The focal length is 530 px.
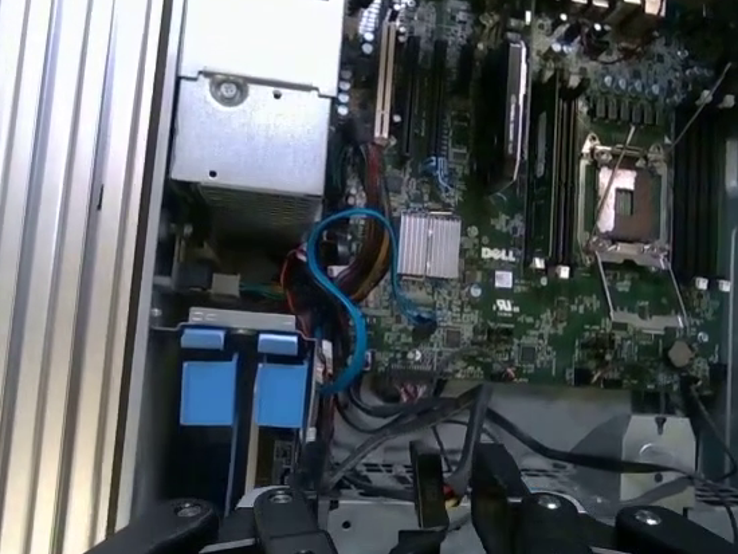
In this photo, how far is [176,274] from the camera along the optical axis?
0.231 meters

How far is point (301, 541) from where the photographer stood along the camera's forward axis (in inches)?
3.56

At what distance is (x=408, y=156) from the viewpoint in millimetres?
375

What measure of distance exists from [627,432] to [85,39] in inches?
17.45

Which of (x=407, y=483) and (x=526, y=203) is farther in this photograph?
(x=526, y=203)

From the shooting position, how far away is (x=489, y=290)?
385 millimetres

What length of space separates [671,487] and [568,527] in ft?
0.735

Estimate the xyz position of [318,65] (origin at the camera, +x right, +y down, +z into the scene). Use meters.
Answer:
(-0.021, -0.090, 0.227)

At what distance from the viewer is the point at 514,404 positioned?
39.3 cm

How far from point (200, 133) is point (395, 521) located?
0.711 ft

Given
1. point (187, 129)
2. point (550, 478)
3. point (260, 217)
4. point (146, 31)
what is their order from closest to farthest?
point (187, 129) < point (260, 217) < point (550, 478) < point (146, 31)

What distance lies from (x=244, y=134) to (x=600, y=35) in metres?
0.318

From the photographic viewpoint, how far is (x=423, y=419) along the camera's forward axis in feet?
1.193

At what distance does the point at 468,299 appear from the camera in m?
0.381

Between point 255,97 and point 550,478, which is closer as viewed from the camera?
point 255,97

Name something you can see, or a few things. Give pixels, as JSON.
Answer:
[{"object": "blue cable", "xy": [333, 293]}]

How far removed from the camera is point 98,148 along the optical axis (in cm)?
37.1

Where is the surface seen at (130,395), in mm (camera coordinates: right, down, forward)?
(-92, 45, 200)
